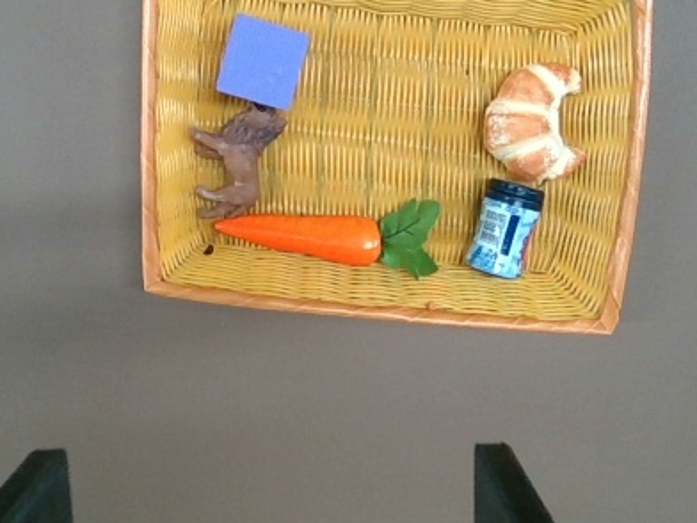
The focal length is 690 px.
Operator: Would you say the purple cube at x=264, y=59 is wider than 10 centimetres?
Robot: No
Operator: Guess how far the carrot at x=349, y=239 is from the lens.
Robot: 58.6 centimetres
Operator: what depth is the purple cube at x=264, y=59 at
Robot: 53.1 centimetres
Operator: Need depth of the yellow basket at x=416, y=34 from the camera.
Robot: 58.8 centimetres
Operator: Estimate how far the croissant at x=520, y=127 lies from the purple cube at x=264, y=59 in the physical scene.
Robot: 21.2 centimetres
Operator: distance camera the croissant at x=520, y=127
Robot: 55.6 centimetres
